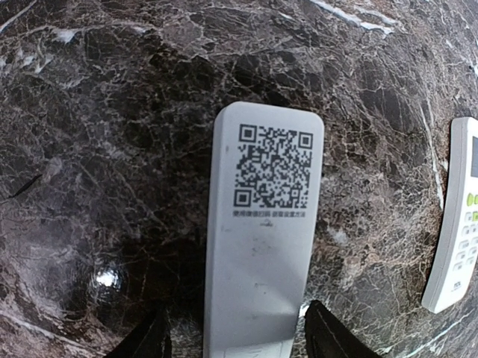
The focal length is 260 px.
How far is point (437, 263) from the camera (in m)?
0.13
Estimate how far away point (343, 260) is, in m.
0.12
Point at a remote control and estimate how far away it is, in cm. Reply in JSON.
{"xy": [267, 147], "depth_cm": 7.4}
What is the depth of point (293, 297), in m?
0.08
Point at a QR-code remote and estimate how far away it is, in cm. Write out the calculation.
Position in the image: (272, 175)
Endpoints: (270, 207), (276, 127)
Size in pixels = √((276 - 270)² + (207 - 127)²) = 80 px
Actual size ≈ 2.4 cm
Depth = focal length · actual size / size in pixels = 260 · 2.4 / 80 = 7.8 cm
